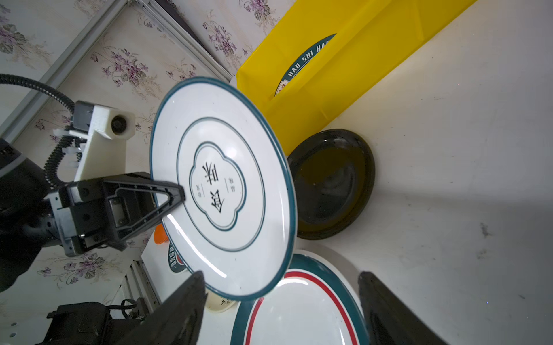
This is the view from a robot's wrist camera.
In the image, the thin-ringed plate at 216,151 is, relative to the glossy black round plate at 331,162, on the left.
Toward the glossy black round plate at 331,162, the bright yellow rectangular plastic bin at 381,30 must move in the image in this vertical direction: down.
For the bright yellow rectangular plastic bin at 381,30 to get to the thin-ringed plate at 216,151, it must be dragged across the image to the left.
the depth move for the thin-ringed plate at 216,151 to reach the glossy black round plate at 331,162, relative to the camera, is farther
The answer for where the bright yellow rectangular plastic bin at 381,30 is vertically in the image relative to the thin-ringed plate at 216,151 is up.
